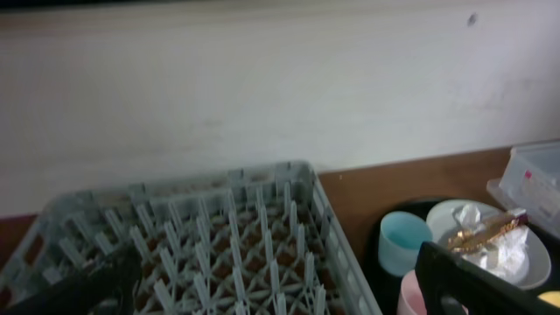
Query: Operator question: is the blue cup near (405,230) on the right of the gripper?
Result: Yep.
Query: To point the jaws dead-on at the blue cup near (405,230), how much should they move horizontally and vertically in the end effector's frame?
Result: Right 209 millimeters, down 244 millimeters.
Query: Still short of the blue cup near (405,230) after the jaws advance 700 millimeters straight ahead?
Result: Nope.
